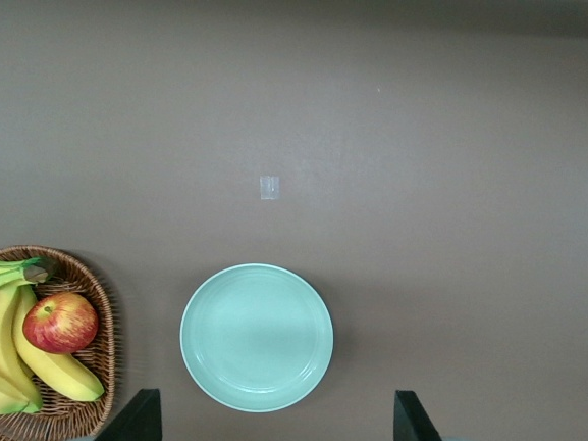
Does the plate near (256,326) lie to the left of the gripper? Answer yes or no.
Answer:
yes
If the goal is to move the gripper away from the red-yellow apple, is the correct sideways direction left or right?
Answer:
right
